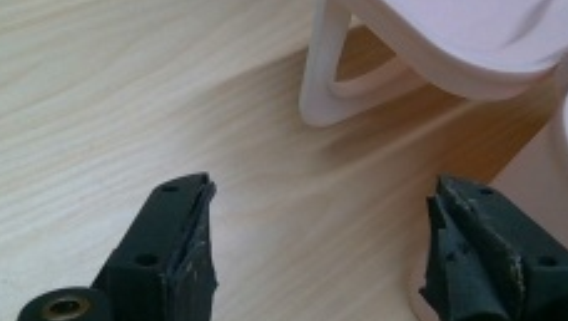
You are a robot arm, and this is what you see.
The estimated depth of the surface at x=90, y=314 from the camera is 0.068 metres.
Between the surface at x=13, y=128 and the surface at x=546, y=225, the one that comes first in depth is the surface at x=546, y=225.
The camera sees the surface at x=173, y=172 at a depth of 0.257 metres.
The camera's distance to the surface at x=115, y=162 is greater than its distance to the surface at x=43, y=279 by 0.035 metres.
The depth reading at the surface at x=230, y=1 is 0.324 metres.
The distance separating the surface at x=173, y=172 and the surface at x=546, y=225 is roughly 0.165 metres.
